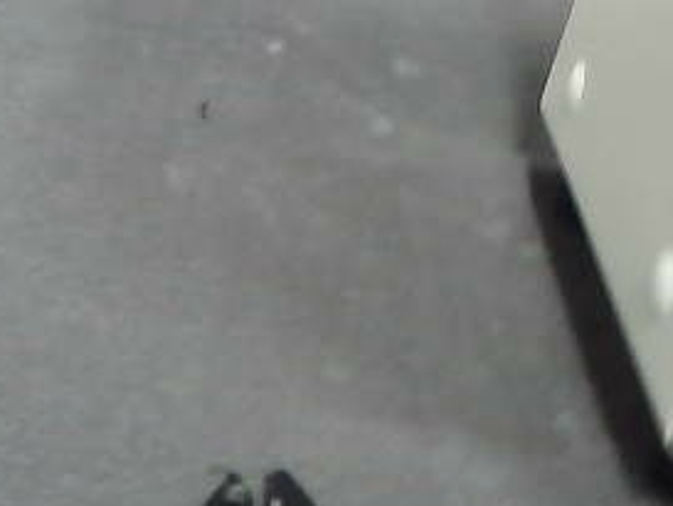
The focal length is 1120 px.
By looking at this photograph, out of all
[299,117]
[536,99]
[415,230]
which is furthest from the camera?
[536,99]

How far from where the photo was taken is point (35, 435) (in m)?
0.293

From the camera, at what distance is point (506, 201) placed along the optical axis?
454mm

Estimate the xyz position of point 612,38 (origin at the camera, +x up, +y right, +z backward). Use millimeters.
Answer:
(73, 94, -389)

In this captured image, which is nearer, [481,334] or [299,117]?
[481,334]

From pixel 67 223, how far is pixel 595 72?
192 millimetres

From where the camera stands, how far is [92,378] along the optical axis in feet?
1.034

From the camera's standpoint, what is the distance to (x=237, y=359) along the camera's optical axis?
1.103ft

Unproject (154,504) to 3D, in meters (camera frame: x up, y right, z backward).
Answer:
(-0.064, -0.046, -0.281)

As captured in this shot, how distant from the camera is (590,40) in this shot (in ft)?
1.358

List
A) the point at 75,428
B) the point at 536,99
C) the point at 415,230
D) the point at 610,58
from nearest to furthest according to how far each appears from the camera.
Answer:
the point at 75,428 → the point at 610,58 → the point at 415,230 → the point at 536,99

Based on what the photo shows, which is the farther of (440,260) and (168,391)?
(440,260)

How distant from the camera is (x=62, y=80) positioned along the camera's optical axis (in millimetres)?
470

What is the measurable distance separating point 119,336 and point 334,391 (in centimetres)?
6.6

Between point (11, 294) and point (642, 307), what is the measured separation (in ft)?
0.617

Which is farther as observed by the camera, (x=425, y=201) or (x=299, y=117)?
(x=299, y=117)

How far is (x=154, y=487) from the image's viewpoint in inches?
11.27

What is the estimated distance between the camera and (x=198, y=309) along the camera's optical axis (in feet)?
1.161

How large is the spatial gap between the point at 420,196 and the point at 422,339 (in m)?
0.095

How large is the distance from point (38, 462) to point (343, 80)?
0.946 ft

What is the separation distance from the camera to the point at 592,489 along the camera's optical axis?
1.051 ft

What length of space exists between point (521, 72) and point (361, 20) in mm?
88

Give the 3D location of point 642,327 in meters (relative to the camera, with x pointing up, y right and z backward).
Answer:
(-0.021, 0.086, -0.326)
